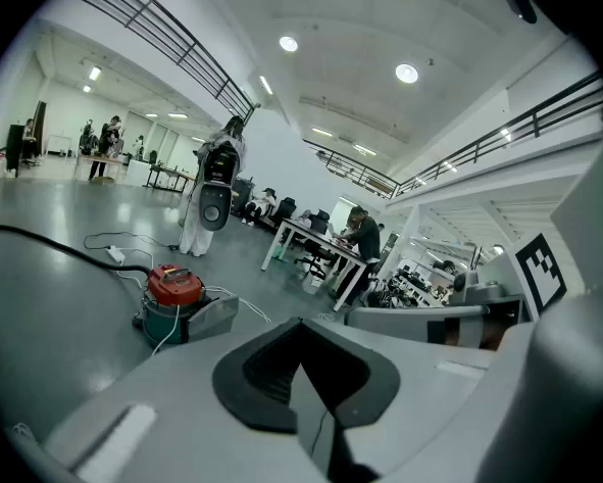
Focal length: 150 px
How far off is the vacuum cleaner @ x=173, y=289 from whoever took this picture? No need to be exact. Maybe 0.5m.
How far off is the point at x=224, y=175 from whoever took this picture? No need to be exact. Maybe 1.3m.
How far off is the point at x=387, y=190 from whoever took this picture? No need to be exact. Maybe 5.5m.
How far off is the point at x=320, y=240 from whoever took this picture? No need to be exact. Maybe 1.8m.
How far off is the point at x=273, y=290 from whoever took this picture? No need to be exact. Maybe 1.7m.
How far off is the point at x=223, y=123 from whoever took this picture? No need to be exact. Maybe 3.7m.
